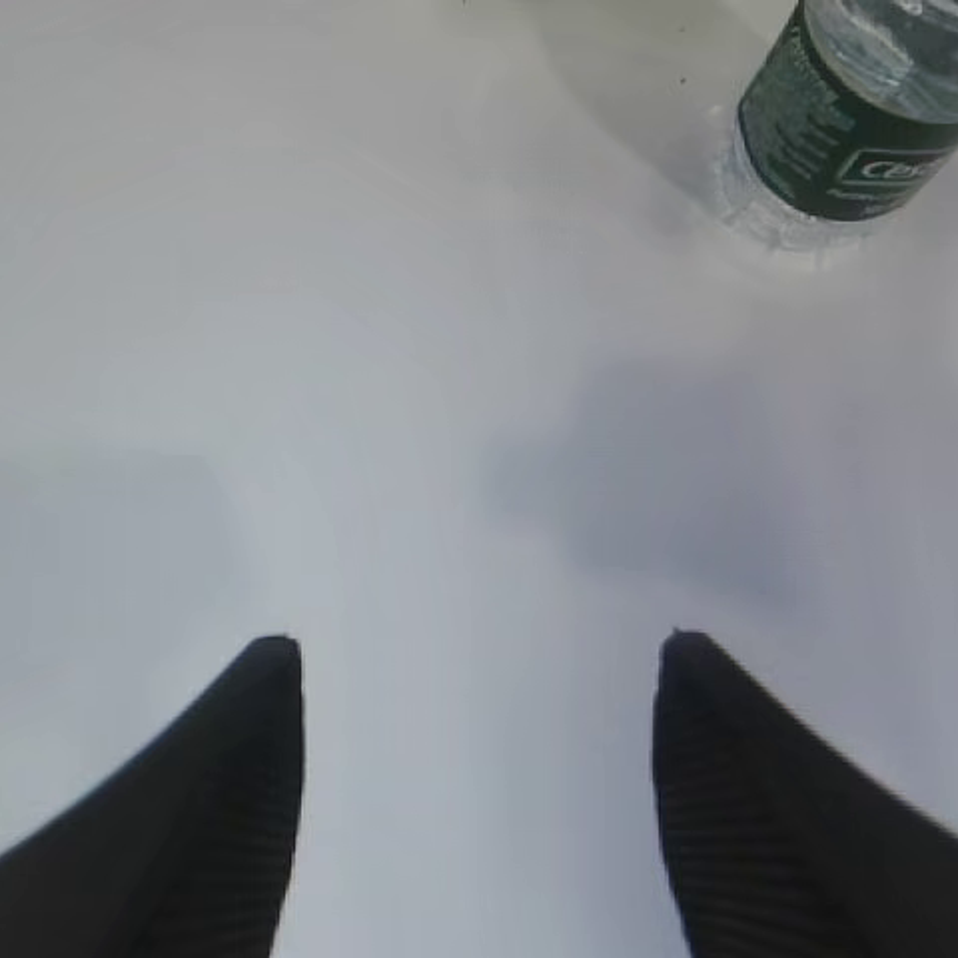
> camera image wise should i go up or down to be aiming at the green label
Answer in a sentence.
Aiming the end effector at the green label requires, in the camera image, a move up.
> Figure out the distance from the fingertips to the bottle. Roughly is fine. Answer in a sentence.
The bottle sits 20 centimeters from the gripper's fingertips.
> Distance the end effector must still advance to draw even with the green label? Roughly is fine. Answer in a sentence.
The gripper's remaining advance to be level with the green label is 18 centimeters.
> From the wrist camera view, is the green label on the gripper's left side? Answer yes or no.
no
